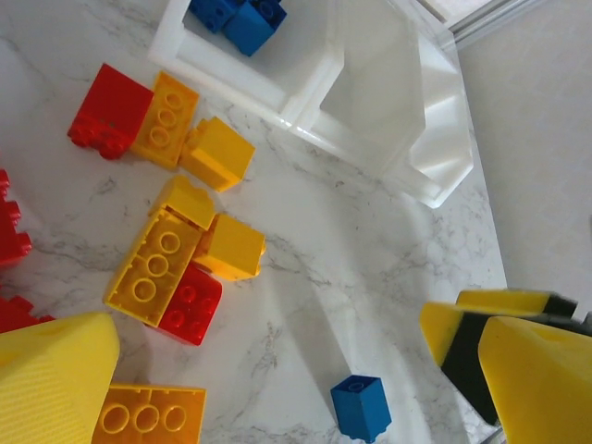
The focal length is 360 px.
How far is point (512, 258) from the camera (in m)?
0.667
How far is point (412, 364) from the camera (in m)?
0.392
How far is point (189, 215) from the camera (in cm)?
22.3
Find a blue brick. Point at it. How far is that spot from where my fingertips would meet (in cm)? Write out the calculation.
Where the fingertips would meet: pixel (298, 333), depth ≈ 9.5 cm
Blue brick: pixel (361, 407), depth ≈ 28.5 cm
Forward = object depth - fingertip depth = 28.5 - 9.5 = 19.0 cm
Right of the fingertips ≈ 5.2 cm
Down from the fingertips ≈ 11.8 cm
Total distance = sqrt(forward^2 + right^2 + down^2) = sqrt(19.0^2 + 5.2^2 + 11.8^2) = 23.0 cm
